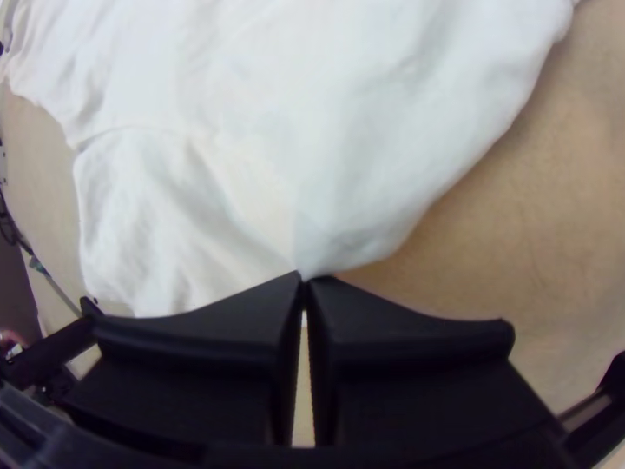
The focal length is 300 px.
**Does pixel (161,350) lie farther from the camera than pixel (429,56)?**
No.

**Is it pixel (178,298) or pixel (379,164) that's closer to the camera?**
Pixel (379,164).

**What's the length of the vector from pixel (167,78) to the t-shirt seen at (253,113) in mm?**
Roughly 53 millimeters.

